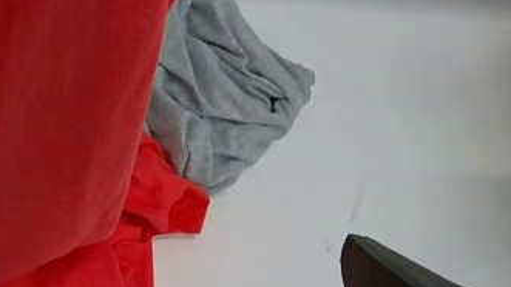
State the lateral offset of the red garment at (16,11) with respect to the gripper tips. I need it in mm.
left 58
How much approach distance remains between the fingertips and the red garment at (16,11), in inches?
4.5
